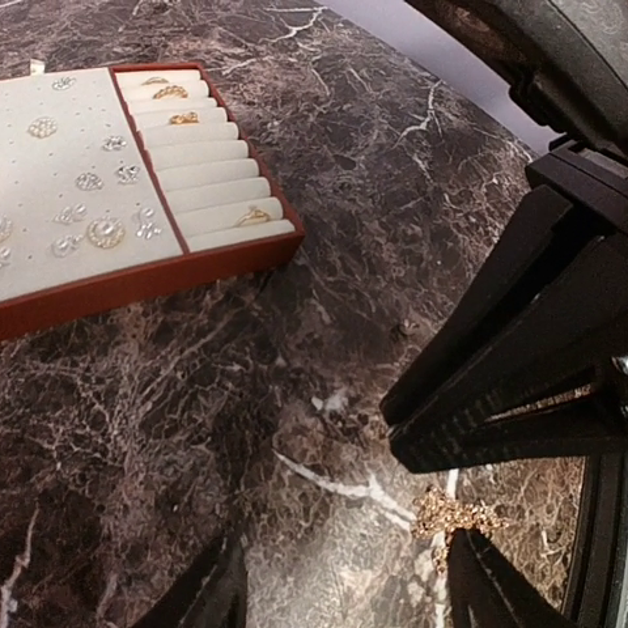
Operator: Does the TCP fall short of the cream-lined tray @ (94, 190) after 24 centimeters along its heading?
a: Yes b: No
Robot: b
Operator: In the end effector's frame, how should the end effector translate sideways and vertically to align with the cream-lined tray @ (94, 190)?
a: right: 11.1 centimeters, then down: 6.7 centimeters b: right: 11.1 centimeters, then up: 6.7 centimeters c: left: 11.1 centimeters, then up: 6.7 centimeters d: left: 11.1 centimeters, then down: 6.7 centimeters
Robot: c
